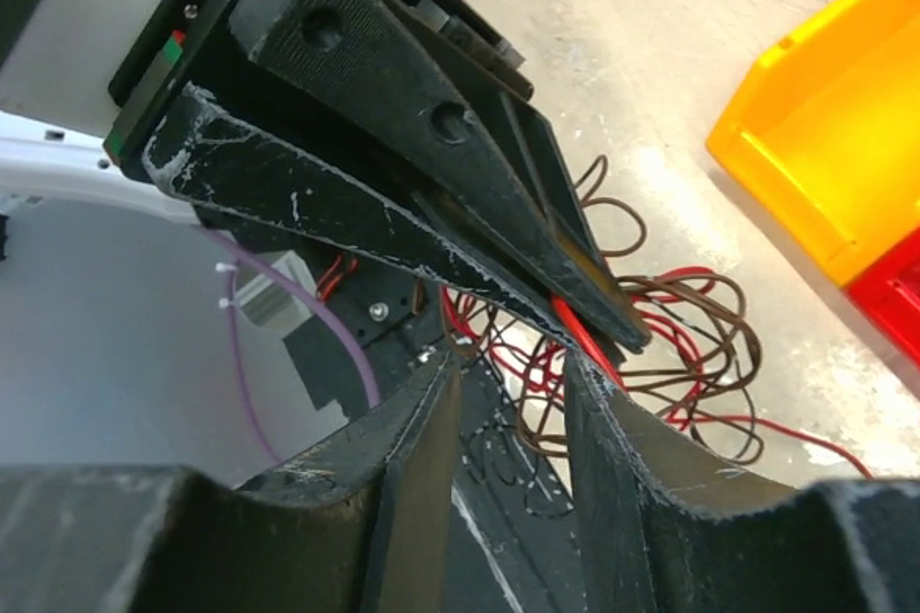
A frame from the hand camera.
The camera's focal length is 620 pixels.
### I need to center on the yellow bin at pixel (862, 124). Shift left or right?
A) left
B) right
B) right

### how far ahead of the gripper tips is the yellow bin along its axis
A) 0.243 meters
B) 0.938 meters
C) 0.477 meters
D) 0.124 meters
A) 0.243 meters

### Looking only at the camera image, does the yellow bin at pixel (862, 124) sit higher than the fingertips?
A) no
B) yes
B) yes

